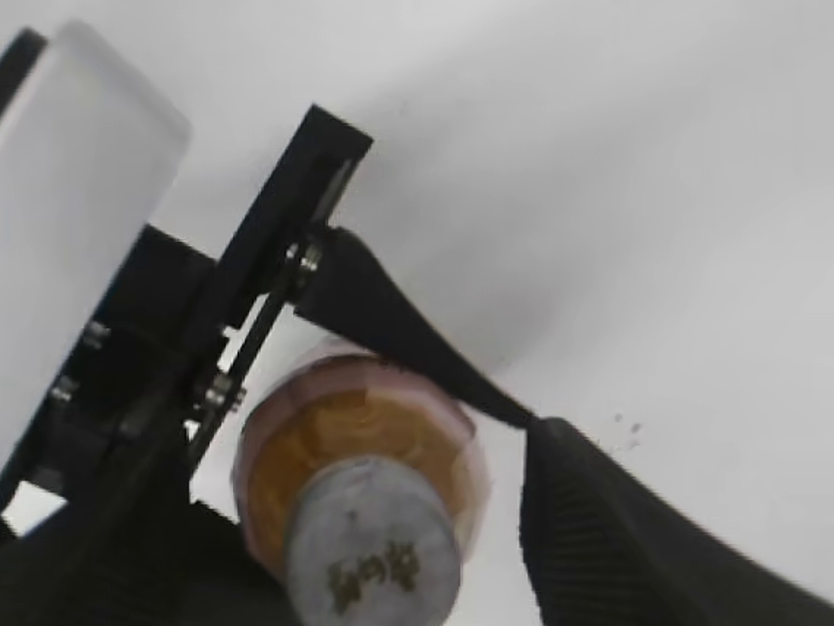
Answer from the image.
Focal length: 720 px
gripper lateral delta to the cap at (x=375, y=573): right 2 mm
up/down move to align with the cap at (x=375, y=573) (tool frame): down 11 mm
